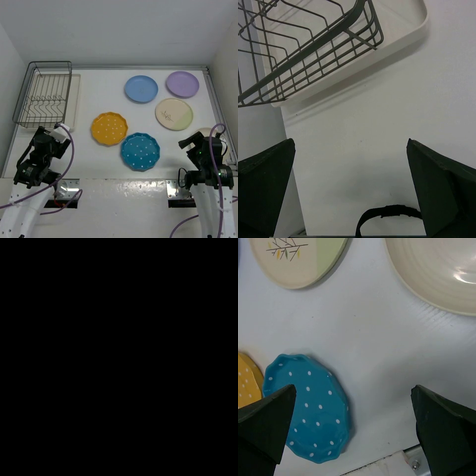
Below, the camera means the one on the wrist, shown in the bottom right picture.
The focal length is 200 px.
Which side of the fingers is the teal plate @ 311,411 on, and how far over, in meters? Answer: left by 0.075 m
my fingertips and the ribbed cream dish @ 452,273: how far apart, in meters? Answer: 0.152 m
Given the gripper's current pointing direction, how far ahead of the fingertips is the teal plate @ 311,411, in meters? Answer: 0.071 m
